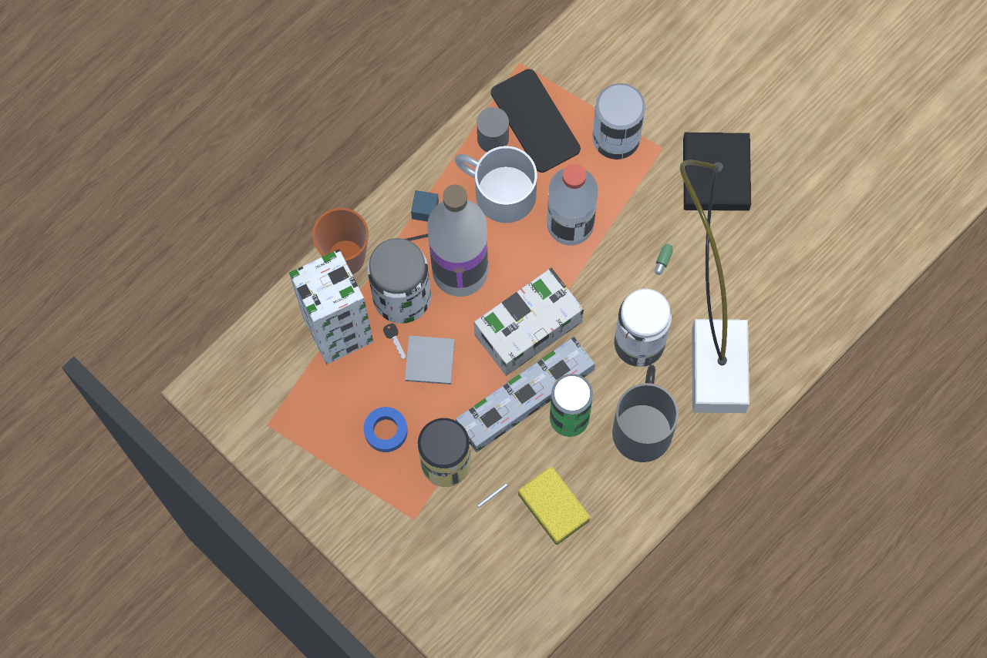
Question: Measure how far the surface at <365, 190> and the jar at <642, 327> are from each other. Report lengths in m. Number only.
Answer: 1.13

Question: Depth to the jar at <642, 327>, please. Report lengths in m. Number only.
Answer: 2.85

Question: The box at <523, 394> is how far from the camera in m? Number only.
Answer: 2.94

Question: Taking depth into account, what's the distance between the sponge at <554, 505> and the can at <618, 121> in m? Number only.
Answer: 0.51

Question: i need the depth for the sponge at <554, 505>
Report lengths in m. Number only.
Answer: 2.92

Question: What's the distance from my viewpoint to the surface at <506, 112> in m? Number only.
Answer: 3.09

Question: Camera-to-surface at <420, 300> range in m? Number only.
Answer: 2.94

